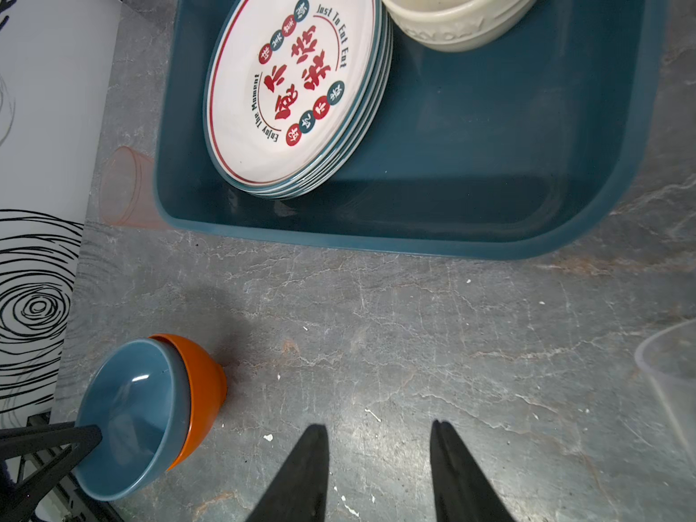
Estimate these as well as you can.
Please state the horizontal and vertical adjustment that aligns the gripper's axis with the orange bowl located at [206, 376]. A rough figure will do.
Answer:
Left: 6 inches, down: 5 inches.
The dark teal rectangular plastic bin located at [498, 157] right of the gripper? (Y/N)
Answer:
Y.
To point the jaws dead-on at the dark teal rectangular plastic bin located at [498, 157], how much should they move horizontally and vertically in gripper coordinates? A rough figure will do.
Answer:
Right: 3 inches, up: 2 inches.
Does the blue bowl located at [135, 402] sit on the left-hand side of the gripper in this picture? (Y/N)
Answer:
Y.
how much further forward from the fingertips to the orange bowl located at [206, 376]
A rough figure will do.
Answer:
6 inches.
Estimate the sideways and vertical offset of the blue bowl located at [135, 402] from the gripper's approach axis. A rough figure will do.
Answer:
Left: 9 inches, down: 6 inches.
